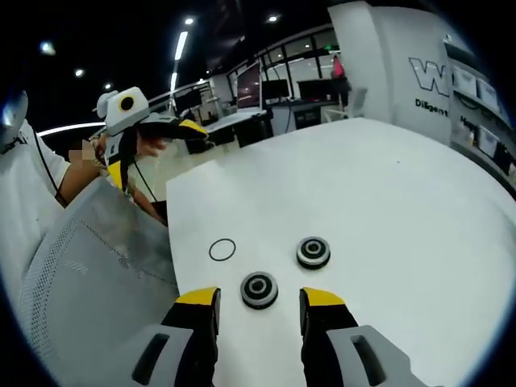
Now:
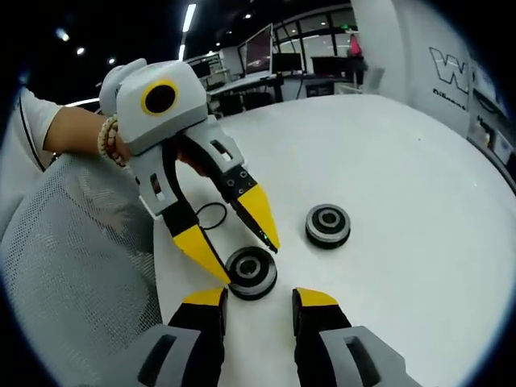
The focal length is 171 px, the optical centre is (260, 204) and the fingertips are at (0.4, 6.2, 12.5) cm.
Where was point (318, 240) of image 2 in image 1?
[306, 263]
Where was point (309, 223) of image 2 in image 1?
[298, 252]
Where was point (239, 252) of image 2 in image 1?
[250, 276]
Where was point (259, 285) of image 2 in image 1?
[266, 297]
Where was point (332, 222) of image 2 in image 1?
[315, 250]
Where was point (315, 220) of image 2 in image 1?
[303, 249]
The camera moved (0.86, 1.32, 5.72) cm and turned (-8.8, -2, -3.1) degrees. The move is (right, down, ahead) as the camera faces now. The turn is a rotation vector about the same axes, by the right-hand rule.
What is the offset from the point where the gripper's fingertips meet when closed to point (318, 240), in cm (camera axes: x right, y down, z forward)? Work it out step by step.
Same point in image 1: (306, 263)
Lens distortion: too large to triangulate
Estimated depth ≈ 13.9 cm
Right of the camera ≈ 5.0 cm
Down from the camera ≈ 3.2 cm
From the fingertips = (right, down, depth) − fingertips = (5.0, 3.2, 13.9) − (0.4, 6.2, 12.5) = (4.6, -3.0, 1.4) cm
Is that point where the fingertips would close? no
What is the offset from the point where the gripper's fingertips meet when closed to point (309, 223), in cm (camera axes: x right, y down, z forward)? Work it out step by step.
Same point in image 1: (298, 252)
Lens distortion: small
With the camera's turn undone = (298, 252) rotated by (8.8, 2, 3.1) degrees = (301, 227)
Shift in x = 301 − 309 = -8 px, too small to triangulate
Estimated depth ≈ 14.7 cm
Right of the camera = (x − centre x) × depth ÷ focal length = (309 − 260) × 14.7 ÷ 171 = 4.2 cm
Down from the camera = (y − centre y) × depth ÷ focal length = (223 − 204) × 14.7 ÷ 171 = 1.6 cm
From the fingertips = (right, down, depth) − fingertips = (4.2, 1.6, 14.7) − (0.4, 6.2, 12.5) = (3.8, -4.6, 2.2) cm
Is that point where the fingertips would close? no
